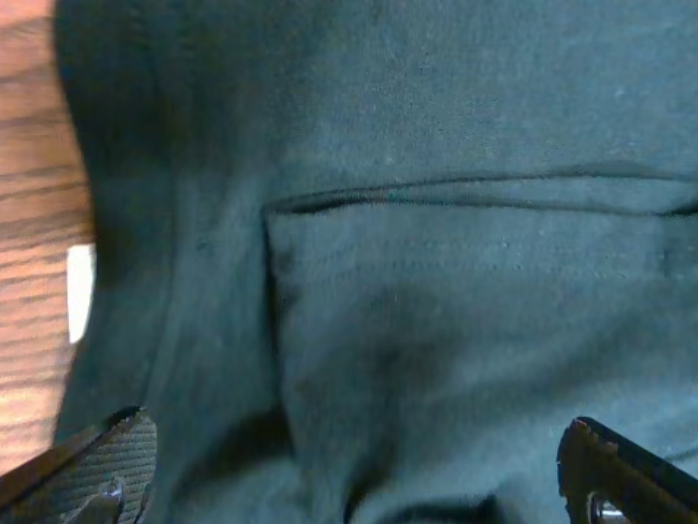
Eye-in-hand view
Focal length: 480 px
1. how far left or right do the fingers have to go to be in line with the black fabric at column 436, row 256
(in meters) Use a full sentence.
The lateral offset of the black fabric at column 436, row 256 from the gripper fingertips is 0.023 meters right.
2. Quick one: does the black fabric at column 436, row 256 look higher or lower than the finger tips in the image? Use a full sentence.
In the image, the black fabric at column 436, row 256 appears higher than the finger tips.
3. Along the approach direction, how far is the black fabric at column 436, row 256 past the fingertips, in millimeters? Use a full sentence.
Measured along the approach axis, the fingertips are short of the black fabric at column 436, row 256 by 59 millimeters.
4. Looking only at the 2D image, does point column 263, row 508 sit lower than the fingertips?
Yes.
